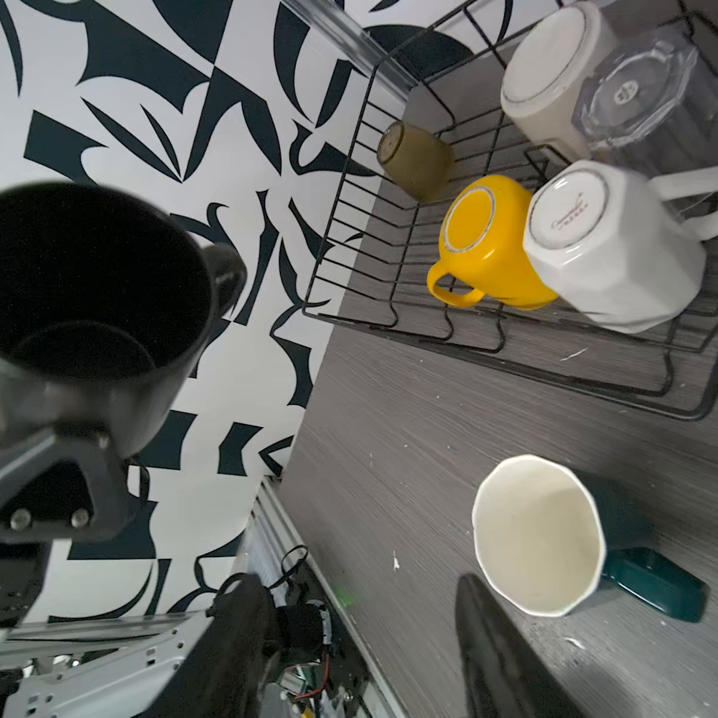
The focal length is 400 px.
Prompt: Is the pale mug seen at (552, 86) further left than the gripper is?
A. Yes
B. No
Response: B

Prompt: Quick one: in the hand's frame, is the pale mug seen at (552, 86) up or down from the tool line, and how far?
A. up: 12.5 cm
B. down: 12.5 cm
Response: A

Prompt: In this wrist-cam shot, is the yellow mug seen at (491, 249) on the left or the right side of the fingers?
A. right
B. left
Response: A

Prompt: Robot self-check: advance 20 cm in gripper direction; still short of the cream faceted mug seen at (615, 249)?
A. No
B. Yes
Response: A

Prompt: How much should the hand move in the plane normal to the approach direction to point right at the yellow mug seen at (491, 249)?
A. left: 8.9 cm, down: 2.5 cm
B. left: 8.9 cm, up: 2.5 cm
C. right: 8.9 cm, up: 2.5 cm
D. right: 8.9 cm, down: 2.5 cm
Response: C

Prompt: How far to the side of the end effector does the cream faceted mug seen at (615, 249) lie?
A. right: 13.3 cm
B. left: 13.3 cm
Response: A

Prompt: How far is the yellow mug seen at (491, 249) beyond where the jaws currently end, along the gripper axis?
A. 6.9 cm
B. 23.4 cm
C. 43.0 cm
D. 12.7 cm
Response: B

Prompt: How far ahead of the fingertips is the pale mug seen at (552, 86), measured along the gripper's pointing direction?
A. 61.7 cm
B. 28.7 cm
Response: B

